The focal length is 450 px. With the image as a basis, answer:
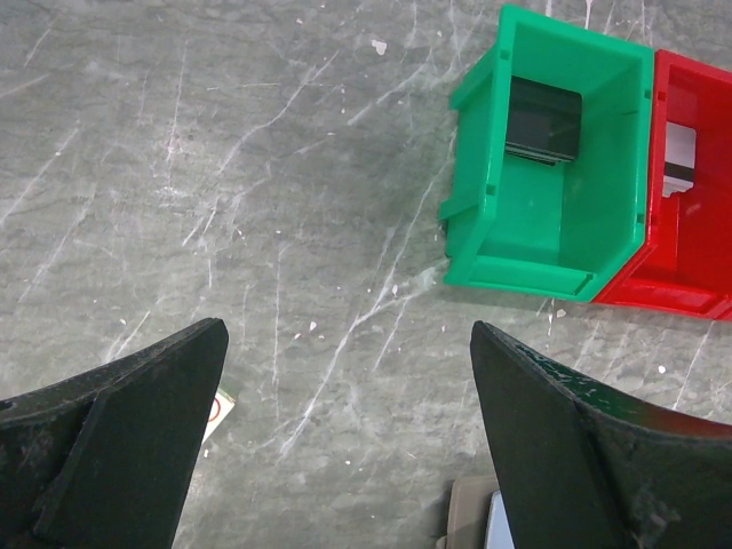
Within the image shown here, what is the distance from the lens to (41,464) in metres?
0.069

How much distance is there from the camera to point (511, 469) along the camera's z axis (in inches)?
4.56

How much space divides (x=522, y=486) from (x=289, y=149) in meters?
0.279

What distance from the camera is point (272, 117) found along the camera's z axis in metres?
0.327

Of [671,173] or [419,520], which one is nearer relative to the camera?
[419,520]

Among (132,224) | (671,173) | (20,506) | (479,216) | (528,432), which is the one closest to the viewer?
(20,506)

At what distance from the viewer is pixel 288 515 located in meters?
0.312

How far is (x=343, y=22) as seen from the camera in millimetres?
343

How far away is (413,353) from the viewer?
0.339 metres

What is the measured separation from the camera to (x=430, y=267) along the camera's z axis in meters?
0.347

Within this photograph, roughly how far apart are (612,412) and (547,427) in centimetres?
2.0

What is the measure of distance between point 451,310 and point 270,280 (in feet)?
0.457

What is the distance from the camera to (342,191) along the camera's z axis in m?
0.335

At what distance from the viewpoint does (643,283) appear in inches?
13.15

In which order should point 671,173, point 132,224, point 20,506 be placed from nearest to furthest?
point 20,506 < point 132,224 < point 671,173

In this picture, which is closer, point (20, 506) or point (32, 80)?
point (20, 506)

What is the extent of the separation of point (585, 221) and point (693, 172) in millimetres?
135

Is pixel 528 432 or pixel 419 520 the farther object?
pixel 419 520

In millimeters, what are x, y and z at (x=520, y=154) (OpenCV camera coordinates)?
(127, -100, 363)

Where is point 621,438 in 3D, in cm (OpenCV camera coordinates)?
(4.0, 2.5, 6.9)

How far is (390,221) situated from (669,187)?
0.836 feet

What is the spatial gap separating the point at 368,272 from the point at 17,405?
26.6 centimetres

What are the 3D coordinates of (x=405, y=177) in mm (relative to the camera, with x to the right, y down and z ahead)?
(31, -77, 347)
